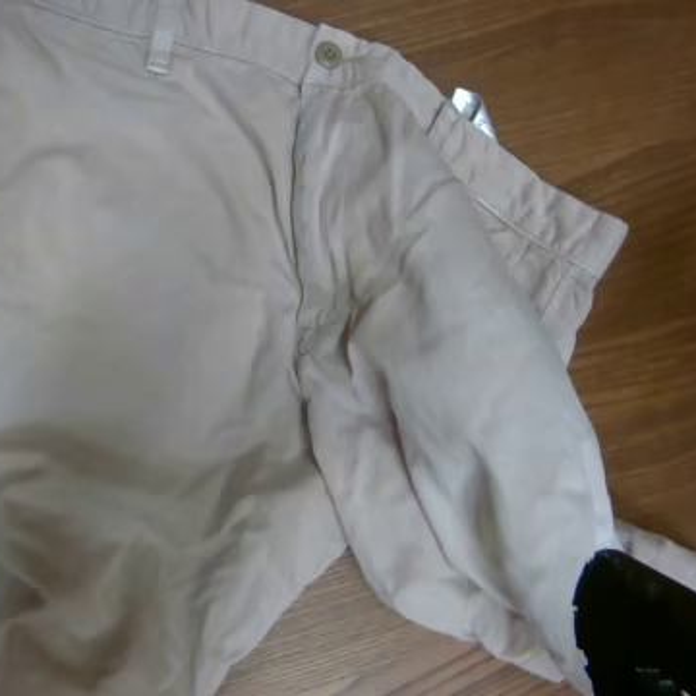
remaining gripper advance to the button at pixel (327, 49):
37.1 cm.
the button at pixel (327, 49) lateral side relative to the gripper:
Right.
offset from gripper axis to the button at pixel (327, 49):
2.7 cm to the right, 6.9 cm up.
